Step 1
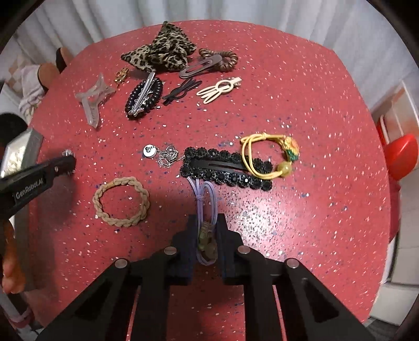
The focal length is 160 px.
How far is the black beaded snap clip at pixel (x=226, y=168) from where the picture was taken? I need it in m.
0.135

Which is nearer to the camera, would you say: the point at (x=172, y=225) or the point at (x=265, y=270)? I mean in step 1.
point at (x=265, y=270)

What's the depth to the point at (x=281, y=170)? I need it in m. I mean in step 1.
0.127

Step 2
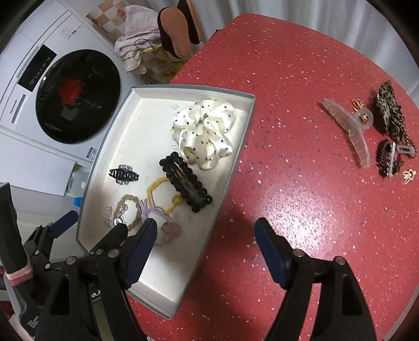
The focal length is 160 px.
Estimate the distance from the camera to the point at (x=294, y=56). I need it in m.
0.194

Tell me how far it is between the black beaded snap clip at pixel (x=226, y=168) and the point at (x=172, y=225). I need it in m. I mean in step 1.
0.066

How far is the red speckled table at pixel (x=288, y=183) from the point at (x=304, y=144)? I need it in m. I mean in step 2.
0.056

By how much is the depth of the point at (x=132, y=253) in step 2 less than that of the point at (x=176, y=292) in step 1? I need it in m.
0.036

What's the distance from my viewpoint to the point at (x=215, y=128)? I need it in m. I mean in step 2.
0.173

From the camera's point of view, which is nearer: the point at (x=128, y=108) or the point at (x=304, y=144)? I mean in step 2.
point at (x=304, y=144)

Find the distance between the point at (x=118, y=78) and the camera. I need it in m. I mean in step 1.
0.183

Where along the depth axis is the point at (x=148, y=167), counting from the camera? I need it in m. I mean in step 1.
0.144

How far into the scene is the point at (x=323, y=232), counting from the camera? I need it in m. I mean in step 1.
0.118

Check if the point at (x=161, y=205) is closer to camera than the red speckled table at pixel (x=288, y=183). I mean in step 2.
No.

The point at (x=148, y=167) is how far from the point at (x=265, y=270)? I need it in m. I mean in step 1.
0.126

